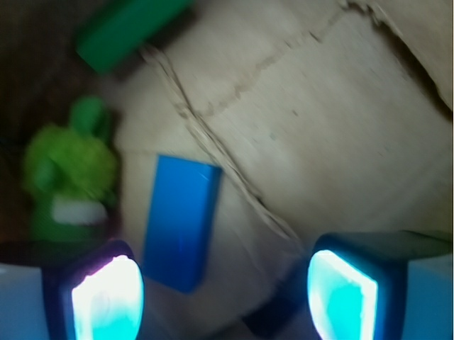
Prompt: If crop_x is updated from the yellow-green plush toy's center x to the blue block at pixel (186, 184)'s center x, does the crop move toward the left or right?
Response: right

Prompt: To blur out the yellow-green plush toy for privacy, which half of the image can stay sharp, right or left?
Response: right

